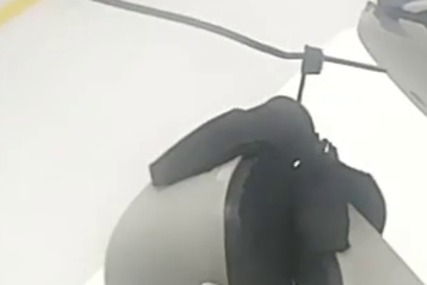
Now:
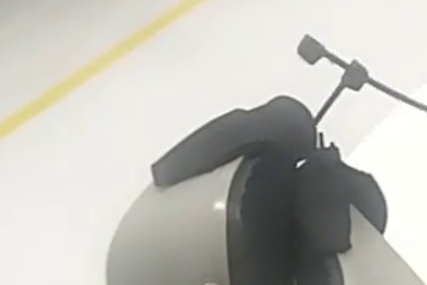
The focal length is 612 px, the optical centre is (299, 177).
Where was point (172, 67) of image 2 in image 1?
[93, 13]
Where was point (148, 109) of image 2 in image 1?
[68, 58]
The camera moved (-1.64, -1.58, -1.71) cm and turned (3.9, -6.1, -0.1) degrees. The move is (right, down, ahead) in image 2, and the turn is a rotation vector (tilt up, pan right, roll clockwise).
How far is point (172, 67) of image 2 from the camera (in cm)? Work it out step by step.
Match in image 1: (93, 13)
Lens distortion: small
With the camera's turn undone = (93, 13) rotated by (-3.9, 6.1, 0.1) degrees = (166, 61)
Disparity in x = 166 − 172 = -6 px, too small to triangulate
Estimated depth ≈ 214.2 cm
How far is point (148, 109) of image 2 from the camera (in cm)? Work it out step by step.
Match in image 1: (68, 58)
Lens distortion: small
With the camera's turn undone = (68, 58) rotated by (-3.9, 6.1, 0.1) degrees = (142, 104)
Disparity in x = 142 − 148 = -6 px, too small to triangulate
Estimated depth ≈ 197.9 cm
